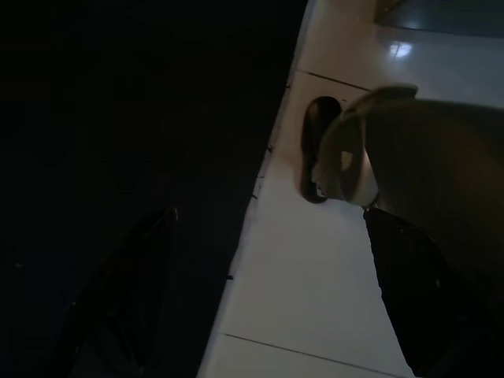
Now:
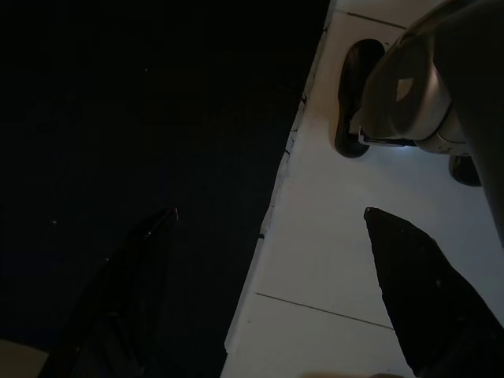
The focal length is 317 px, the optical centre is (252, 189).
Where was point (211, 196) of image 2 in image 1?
[181, 239]
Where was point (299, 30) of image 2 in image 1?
[264, 86]
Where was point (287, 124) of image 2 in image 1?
[253, 171]
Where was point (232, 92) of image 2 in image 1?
[202, 141]
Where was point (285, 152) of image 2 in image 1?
[252, 197]
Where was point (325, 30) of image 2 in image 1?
[288, 87]
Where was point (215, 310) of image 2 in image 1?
[184, 352]
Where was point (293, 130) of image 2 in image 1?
[260, 176]
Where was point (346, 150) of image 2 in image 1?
[310, 196]
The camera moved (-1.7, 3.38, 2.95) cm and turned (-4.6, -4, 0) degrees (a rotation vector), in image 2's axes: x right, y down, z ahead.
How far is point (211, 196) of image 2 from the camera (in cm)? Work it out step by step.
Same point in image 1: (181, 239)
Lens distortion: small
Corrected for the turn = (181, 239) rotated by (4.6, 4, 0) degrees = (204, 213)
Shift in y = 213 - 196 = 17 px
Pixels from centre = 213 - 189 = 24 px
Depth = (focal length × move down - pixels from centre × move ahead) / shift = (317 × 3.38 - 24 × 2.95) / 17 = (1071.46 - 70.8) / 17 = 1000.66 / 17 = 58.9 cm
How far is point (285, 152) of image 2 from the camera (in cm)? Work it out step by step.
Same point in image 1: (252, 197)
Lens distortion: small
Corrected for the turn = (252, 197) rotated by (4.6, 4, 0) degrees = (274, 172)
Shift in y = 172 - 152 = 20 px
Pixels from centre = 172 - 189 = -17 px
Depth = (focal length × move down - pixels from centre × move ahead) / shift = (317 × 3.38 - (-17) × 2.95) / 20 = (1071.46 - (-50.15)) / 20 = 1121.61 / 20 = 56.1 cm
